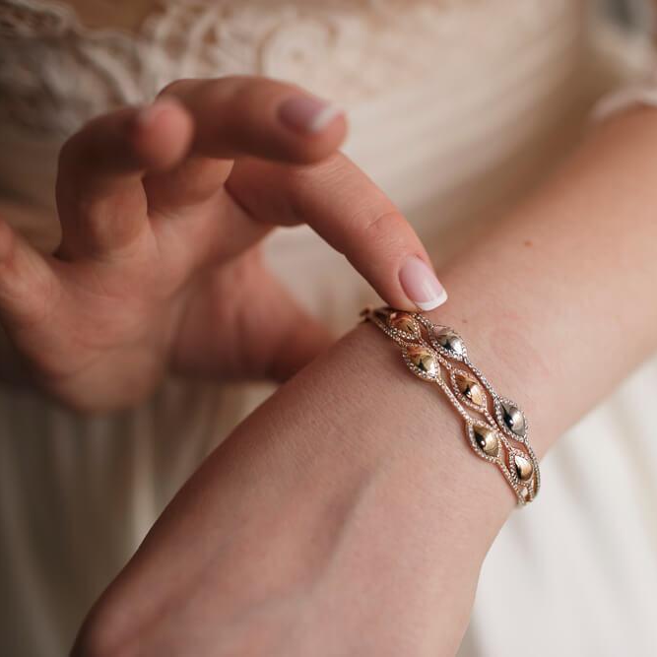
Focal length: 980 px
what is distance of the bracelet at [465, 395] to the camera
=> The distance between the lens and the bracelet at [465, 395] is 226 millimetres.
